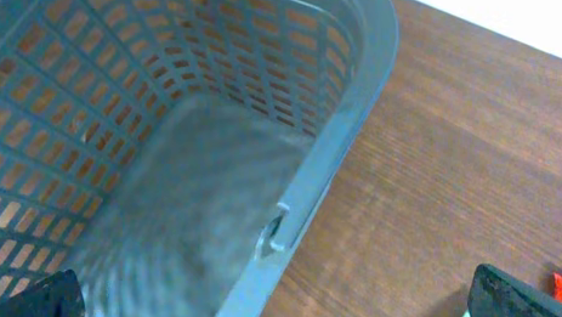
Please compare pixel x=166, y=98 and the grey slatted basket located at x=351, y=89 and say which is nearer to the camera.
Of the grey slatted basket located at x=351, y=89 and pixel x=166, y=98, the one nearer the lens is the grey slatted basket located at x=351, y=89.

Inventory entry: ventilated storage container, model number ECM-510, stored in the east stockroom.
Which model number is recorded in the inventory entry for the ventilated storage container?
The recorded model number is ECM-510.

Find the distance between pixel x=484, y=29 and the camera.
Pixel x=484, y=29 lies at roughly 0.528 metres from the camera.

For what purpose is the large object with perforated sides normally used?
Holding or carrying items

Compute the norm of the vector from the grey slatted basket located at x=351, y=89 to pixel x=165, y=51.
Between the grey slatted basket located at x=351, y=89 and pixel x=165, y=51, the distance is 0.310 metres.

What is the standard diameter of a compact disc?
A standard compact disc has a diameter of 12 centimetres.

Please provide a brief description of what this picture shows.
The picture shows a blue-grey plastic basket with perforated sides resting on a brown wood-grain surface, with dark gripper tips visible at the lower corners.

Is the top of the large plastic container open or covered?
Open

